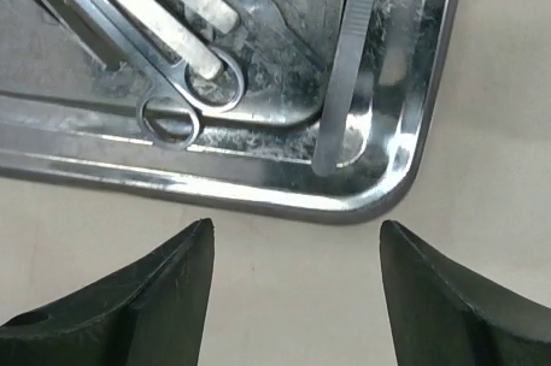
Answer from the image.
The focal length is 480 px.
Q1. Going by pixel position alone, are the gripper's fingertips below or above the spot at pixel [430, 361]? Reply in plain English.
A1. In the 2D image, the gripper's fingertips are above the spot at pixel [430, 361].

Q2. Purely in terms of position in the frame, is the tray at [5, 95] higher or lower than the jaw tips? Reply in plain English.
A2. The tray at [5, 95] is higher in the frame.

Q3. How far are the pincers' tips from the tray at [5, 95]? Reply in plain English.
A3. Roughly 0.157 meters.

